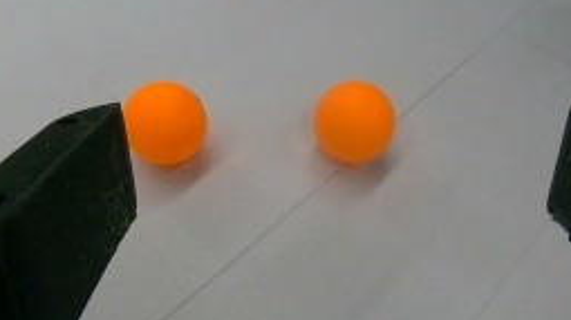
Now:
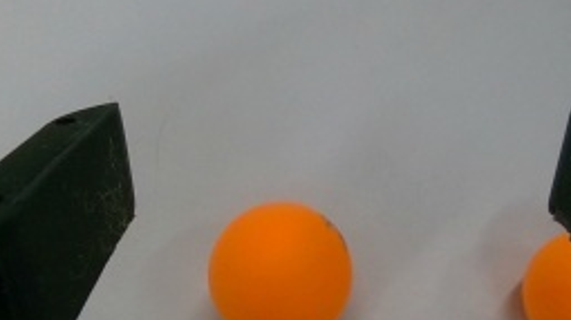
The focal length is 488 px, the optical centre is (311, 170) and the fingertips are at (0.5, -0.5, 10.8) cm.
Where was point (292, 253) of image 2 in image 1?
[166, 102]
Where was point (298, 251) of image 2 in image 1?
[170, 101]
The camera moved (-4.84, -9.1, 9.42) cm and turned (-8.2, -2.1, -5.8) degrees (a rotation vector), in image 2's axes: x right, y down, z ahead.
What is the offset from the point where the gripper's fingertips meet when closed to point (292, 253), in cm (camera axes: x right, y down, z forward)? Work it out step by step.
Match in image 1: (166, 102)
Lens distortion: small
Corrected for the turn = (166, 102) rotated by (8.2, 2.1, 5.8) degrees = (192, 16)
Parallax in y = 16 - 253 = -237 px
Pixels from centre = 16 - 170 = -154 px
Depth = (focal length × move down - pixels from centre × move ahead) / parallax = (488 × (-9.1) - (-154) × 9.42) / (-237) = (-4440.8 - (-1450.68)) / (-237) = -2990.12 / (-237) = 12.6 cm
Right of the camera = (x - centre x) × depth / focal length = (292 - 311) × 12.6 / 488 = -0.5 cm
Down from the camera = (y - centre y) × depth / focal length = (253 - 170) × 12.6 / 488 = 2.1 cm
From the fingertips = (right, down, depth) - fingertips = (-0.5, 2.1, 12.6) - (0.5, -0.5, 10.8) = (-1.0, 2.6, 1.8) cm
Between the fingers? no
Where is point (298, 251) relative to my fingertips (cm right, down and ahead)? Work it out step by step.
Match in image 1: (170, 101)
Lens distortion: small
Corrected for the turn = (170, 101) rotated by (8.2, 2.1, 5.8) degrees = (196, 15)
Parallax in y = 15 - 251 = -236 px
Pixels from centre = 15 - 170 = -155 px
Depth = (focal length × move down - pixels from centre × move ahead) / parallax = (488 × (-9.1) - (-155) × 9.42) / (-236) = (-4440.8 - (-1460.1)) / (-236) = -2980.7 / (-236) = 12.6 cm
Right of the camera = (x - centre x) × depth / focal length = (298 - 311) × 12.6 / 488 = -0.3 cm
Down from the camera = (y - centre y) × depth / focal length = (251 - 170) × 12.6 / 488 = 2.1 cm
From the fingertips = (right, down, depth) - fingertips = (-0.3, 2.1, 12.6) - (0.5, -0.5, 10.8) = (-0.8, 2.6, 1.8) cm
Between the fingers? no
